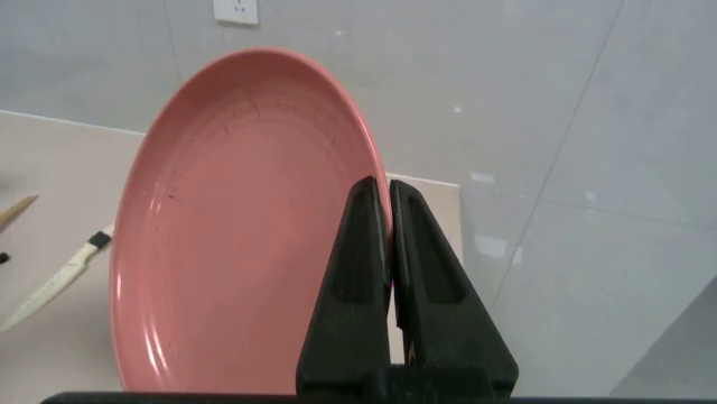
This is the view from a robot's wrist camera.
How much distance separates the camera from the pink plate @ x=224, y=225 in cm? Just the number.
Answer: 17.7
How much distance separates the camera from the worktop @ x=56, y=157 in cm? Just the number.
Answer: 80.3
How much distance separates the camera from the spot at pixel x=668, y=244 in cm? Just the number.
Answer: 75.5
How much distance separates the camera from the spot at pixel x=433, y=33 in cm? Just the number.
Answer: 63.2
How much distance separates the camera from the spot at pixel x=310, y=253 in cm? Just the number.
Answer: 14.7
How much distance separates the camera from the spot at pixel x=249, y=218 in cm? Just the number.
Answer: 16.9
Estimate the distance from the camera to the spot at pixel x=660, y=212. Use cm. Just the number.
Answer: 72.2
